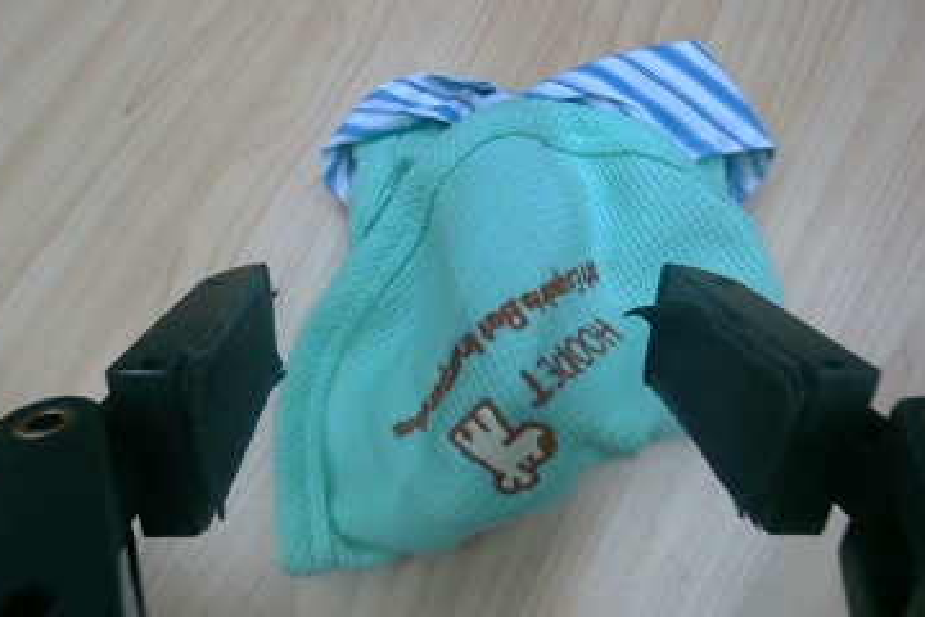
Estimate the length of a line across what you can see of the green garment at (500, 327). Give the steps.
Physical size ≈ 11.1 cm
Edges: (442, 126), (551, 499)
Apparent size = sqrt((551 - 442)^2 + (499 - 126)^2) = 389 px
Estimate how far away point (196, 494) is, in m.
0.074
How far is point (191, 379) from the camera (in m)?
0.072
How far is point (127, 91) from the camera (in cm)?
23.8
